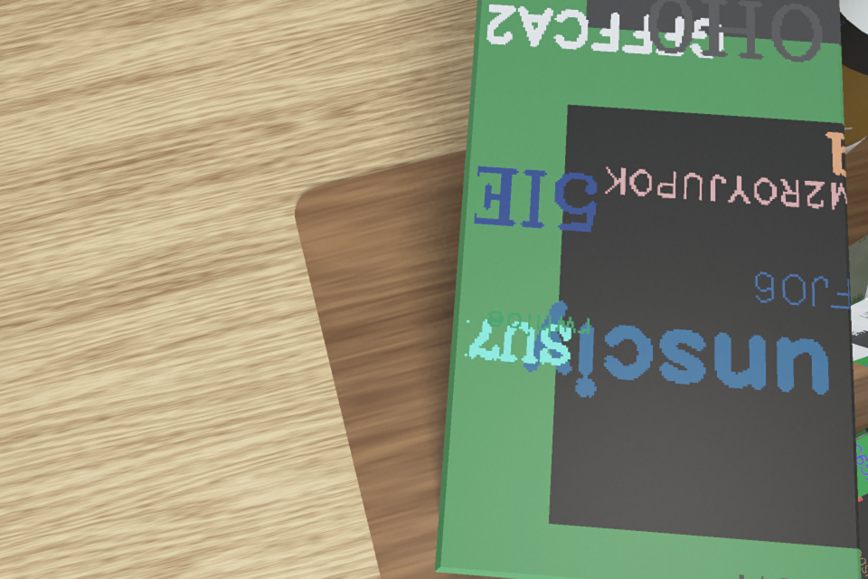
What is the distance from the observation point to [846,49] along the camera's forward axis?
0.270 meters

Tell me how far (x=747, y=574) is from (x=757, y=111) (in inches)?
2.77

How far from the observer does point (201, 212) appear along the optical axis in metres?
0.371

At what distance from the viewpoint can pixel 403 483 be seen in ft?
1.120

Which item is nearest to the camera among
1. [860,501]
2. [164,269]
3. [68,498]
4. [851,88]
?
[851,88]

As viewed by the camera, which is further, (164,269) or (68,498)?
(164,269)

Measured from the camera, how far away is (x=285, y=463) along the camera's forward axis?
0.345 meters

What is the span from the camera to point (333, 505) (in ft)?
1.119

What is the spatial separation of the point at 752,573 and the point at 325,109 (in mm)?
302

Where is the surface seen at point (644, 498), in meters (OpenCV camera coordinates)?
(0.030, 0.030, 0.123)

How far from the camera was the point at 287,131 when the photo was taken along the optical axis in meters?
0.380

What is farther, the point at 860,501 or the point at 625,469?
the point at 860,501

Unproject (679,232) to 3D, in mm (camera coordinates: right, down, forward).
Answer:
(38, -9, 132)

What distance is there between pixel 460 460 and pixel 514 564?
0.053 ft

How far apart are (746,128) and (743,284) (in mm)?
25

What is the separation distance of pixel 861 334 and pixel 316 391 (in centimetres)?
20.9

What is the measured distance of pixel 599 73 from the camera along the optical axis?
13.9cm

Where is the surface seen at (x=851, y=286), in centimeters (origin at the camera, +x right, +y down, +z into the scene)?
(14.4, -0.1, 29.9)

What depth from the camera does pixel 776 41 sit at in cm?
14.0

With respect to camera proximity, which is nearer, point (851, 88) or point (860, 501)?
point (851, 88)

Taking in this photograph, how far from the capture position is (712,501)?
123 mm

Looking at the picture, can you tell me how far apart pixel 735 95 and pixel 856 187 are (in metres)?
0.267

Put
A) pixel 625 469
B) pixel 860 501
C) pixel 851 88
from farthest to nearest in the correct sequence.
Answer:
pixel 860 501 > pixel 851 88 > pixel 625 469
